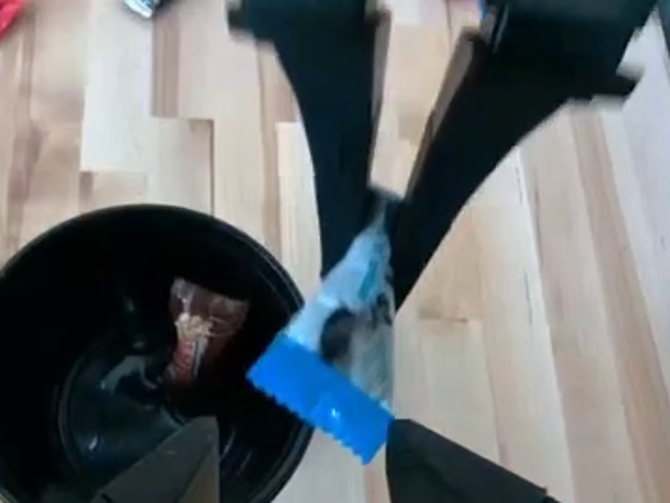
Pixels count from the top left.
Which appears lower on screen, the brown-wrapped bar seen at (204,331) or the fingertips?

the fingertips

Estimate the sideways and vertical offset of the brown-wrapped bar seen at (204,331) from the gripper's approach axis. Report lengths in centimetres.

left by 3.4; down by 4.6

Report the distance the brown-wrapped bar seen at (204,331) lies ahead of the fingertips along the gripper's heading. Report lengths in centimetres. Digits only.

19.2

